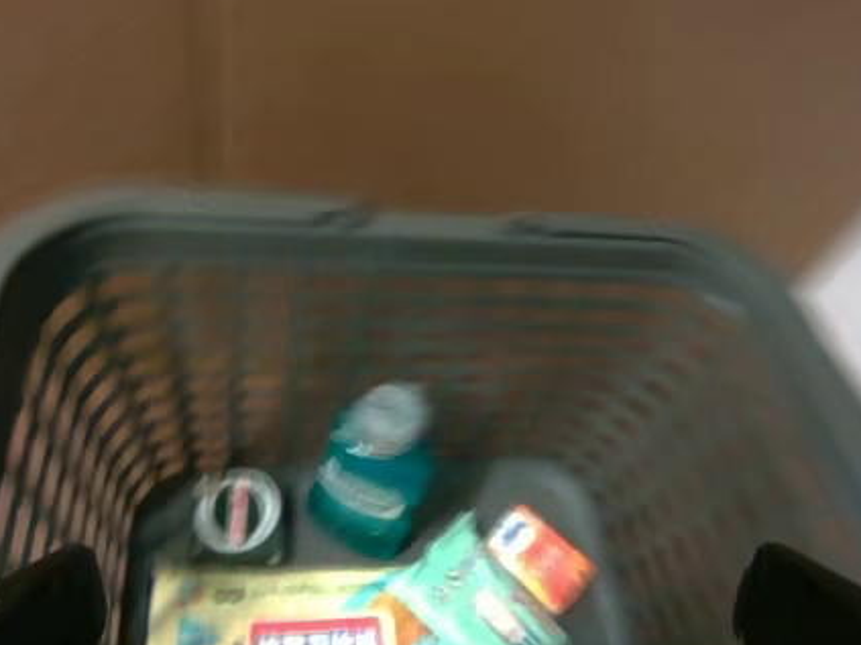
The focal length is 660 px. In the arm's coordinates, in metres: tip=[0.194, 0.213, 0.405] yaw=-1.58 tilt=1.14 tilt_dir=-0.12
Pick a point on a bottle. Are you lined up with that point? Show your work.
Bottle: pixel (377, 468)
Where the gripper would land if lowered vertically: below the image
Offset right in the image: about 0.044 m
Offset up in the image: about 0.174 m
Image right, in the arm's axes = (cos(yaw), sin(yaw)) = (cos(-1.58), sin(-1.58)) = (-0.009, -1.000)
Image up, in the arm's axes = (-sin(yaw), cos(yaw)) = (1.000, -0.009)
Move = offset right * image right + offset up * image up = 0.044 * (-0.009, -1.000) + 0.174 * (1.000, -0.009) = (0.174, -0.046) m
Goal = tip + move = (0.194, 0.213) + (0.174, -0.046) = (0.368, 0.167) m
Distance to move = sqrt(0.174^2 + (-0.046)^2) = 0.180 m
Lined up (within 0.02 m)? 0.180 >= 0.02, so no
